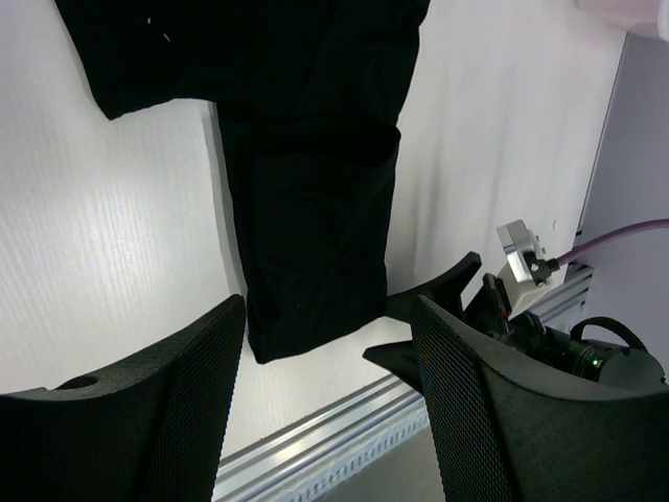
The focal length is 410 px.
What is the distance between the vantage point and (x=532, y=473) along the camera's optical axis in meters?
0.07

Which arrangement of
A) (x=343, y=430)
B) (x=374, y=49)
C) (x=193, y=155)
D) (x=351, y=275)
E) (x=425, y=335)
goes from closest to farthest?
1. (x=425, y=335)
2. (x=193, y=155)
3. (x=374, y=49)
4. (x=351, y=275)
5. (x=343, y=430)

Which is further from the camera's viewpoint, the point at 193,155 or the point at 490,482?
the point at 193,155

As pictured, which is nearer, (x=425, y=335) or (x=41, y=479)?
(x=41, y=479)

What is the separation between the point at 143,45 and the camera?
0.24m

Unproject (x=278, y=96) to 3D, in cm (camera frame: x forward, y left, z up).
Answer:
(28.4, 4.0, 10.9)

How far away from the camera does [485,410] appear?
81 millimetres

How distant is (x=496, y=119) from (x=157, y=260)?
38.1cm

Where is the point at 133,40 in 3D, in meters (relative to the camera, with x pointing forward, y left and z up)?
(0.233, 0.116, 0.122)

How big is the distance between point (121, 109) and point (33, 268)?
0.11 metres

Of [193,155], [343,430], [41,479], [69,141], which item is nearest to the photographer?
[41,479]

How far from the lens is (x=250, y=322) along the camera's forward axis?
34.5 cm

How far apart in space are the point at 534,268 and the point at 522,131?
0.24 meters

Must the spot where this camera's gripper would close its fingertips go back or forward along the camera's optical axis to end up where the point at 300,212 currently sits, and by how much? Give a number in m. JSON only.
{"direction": "forward", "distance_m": 0.172}

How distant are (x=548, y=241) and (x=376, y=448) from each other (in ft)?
1.30

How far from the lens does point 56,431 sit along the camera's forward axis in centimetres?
5.0

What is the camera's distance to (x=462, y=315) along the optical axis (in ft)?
1.32

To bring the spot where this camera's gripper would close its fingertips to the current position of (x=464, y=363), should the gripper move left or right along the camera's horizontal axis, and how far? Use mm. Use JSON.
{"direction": "right", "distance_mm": 33}

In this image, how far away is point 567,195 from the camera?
2.011 feet

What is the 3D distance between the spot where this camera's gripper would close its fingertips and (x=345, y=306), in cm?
24.4

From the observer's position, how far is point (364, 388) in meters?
0.48

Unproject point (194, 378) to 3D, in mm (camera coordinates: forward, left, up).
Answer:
(95, 33, -29)

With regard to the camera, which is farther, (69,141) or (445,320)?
(69,141)

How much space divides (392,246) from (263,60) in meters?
0.22

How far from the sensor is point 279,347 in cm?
35.7

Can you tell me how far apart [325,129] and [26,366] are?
0.852ft

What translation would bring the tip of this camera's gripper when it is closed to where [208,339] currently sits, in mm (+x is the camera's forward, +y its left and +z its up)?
(-45, 29, -4)
